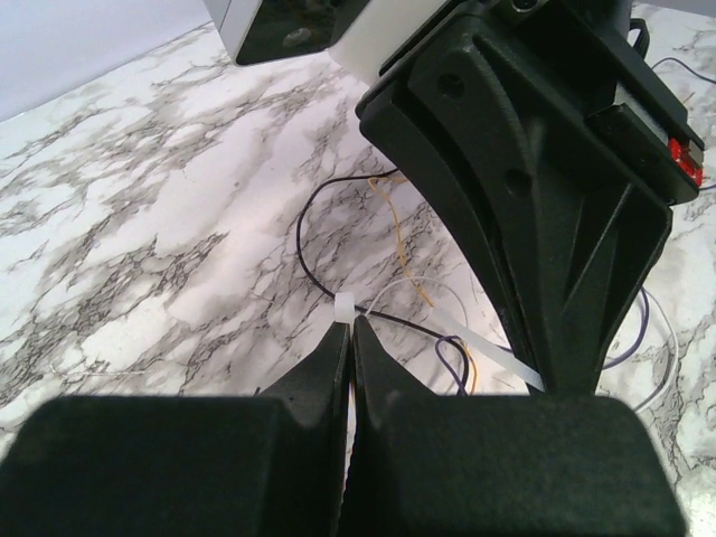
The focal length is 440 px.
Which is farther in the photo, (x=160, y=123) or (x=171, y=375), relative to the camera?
(x=160, y=123)

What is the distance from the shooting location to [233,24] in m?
0.122

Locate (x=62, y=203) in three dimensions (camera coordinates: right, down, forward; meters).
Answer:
(-0.254, -0.058, 0.373)

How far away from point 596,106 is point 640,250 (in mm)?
52

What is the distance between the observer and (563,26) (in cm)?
11.8

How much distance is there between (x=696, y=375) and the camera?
9.71 inches

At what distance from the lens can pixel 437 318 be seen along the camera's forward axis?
0.280 meters

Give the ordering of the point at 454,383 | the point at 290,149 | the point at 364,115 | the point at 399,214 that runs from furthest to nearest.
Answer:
the point at 290,149 > the point at 399,214 > the point at 454,383 > the point at 364,115

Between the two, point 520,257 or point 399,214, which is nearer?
point 520,257

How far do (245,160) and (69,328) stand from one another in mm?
193

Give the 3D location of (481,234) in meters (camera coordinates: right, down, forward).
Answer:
(0.040, -0.012, 0.141)

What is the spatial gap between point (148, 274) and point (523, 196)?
0.918ft

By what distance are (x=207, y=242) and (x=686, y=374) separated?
325mm

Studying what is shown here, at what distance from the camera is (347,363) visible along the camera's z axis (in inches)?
4.33

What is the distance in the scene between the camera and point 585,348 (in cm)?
14.2

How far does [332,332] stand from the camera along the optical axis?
12.7 cm

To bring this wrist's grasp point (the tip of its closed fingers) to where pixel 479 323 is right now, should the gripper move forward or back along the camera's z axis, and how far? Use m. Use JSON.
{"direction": "forward", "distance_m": 0.127}

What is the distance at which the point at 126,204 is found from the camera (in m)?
0.367

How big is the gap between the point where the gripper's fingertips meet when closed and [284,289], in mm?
159

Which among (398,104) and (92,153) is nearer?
(398,104)

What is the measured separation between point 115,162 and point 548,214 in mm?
396

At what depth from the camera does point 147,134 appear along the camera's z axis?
1.398ft

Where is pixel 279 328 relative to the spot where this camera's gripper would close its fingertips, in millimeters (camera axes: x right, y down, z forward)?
(-45, 20, 135)

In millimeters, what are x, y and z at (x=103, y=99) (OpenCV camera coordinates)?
(-277, -186, 472)

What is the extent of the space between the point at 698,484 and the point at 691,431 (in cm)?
2.7

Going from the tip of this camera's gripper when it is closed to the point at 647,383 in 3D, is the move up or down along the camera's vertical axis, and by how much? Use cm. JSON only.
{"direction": "down", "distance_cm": 4.6}

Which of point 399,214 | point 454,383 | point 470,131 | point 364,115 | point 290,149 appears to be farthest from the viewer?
point 290,149
